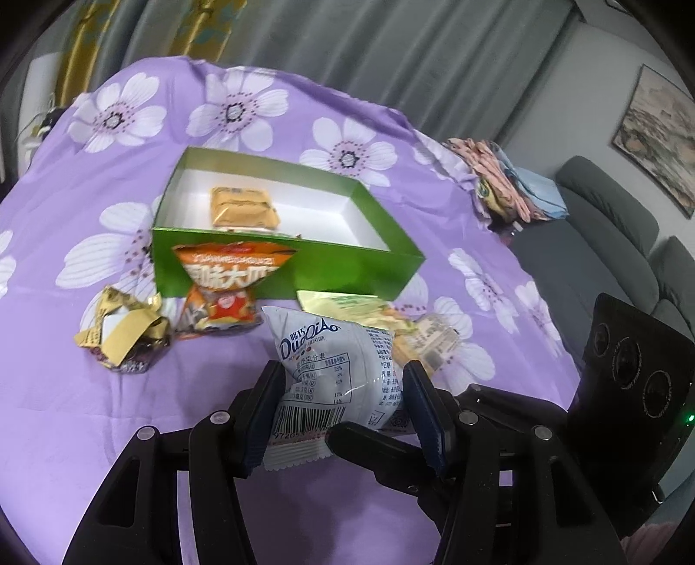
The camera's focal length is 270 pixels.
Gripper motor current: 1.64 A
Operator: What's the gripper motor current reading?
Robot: The gripper motor current is 1.64 A.
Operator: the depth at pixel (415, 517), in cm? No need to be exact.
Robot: 14 cm
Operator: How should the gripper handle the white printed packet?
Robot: Close gently and keep a light, steady hold so the soft packaging doesn't burst or crush what's inside.
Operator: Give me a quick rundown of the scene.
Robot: Several snack packets are spread on a purple floral cloth around an open box with green sides and a white interior, and one packet is already inside. The black gripper in the foreground is at a white printed packet. Behind are grey curtains, a dark grey sofa with some fabric piled near it, and a framed picture on the wall.
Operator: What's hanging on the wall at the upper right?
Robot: It's a framed picture.
